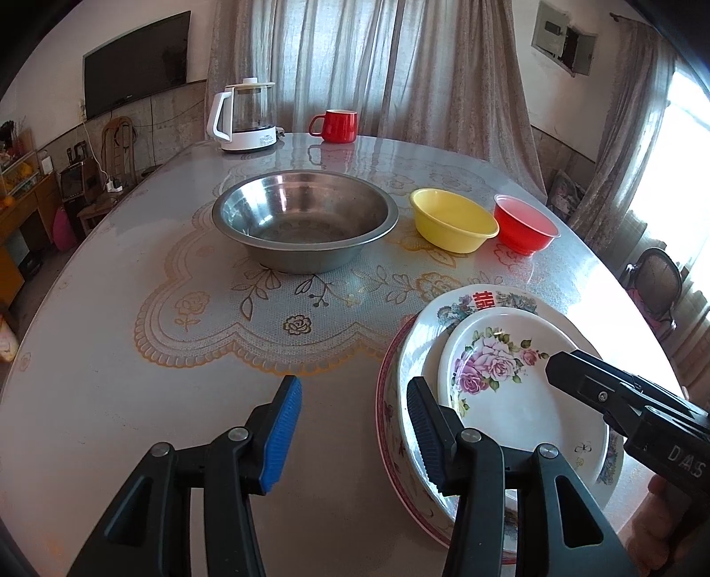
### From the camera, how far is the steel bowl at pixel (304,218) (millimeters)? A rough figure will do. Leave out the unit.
286

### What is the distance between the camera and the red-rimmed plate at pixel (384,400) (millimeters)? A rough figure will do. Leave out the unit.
141

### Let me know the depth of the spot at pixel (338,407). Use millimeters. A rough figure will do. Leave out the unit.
164

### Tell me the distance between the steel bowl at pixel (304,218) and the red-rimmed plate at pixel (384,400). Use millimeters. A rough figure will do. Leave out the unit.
220

